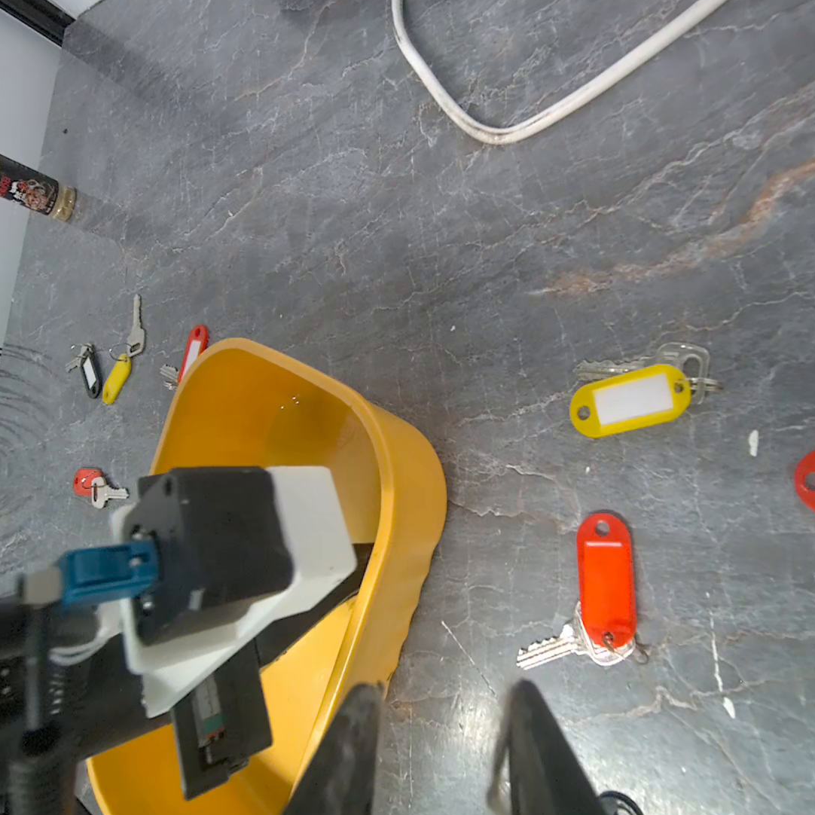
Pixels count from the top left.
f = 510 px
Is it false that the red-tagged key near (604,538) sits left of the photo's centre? yes
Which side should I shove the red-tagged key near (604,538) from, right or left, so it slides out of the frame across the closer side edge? left
